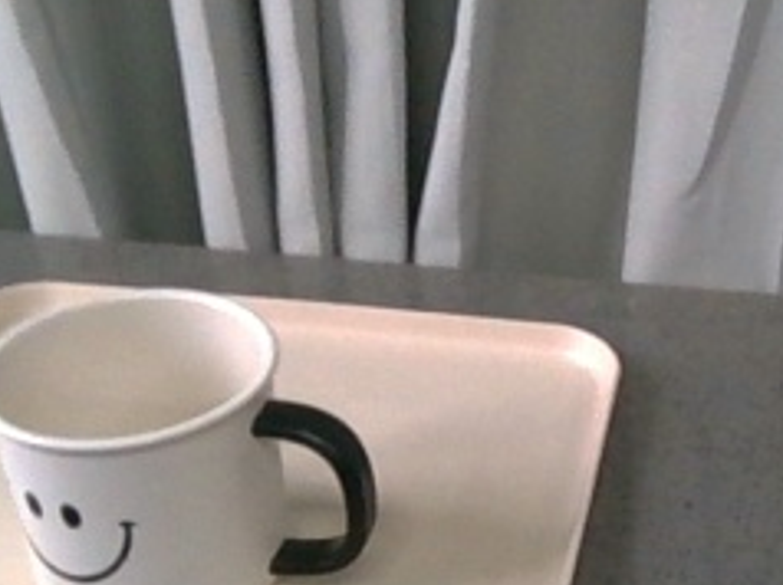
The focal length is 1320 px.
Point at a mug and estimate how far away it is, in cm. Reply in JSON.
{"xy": [129, 405], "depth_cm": 47.5}
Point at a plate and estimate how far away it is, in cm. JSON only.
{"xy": [481, 415], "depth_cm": 55.4}
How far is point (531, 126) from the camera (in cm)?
62.8
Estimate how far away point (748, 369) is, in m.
0.589
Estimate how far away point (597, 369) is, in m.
0.579
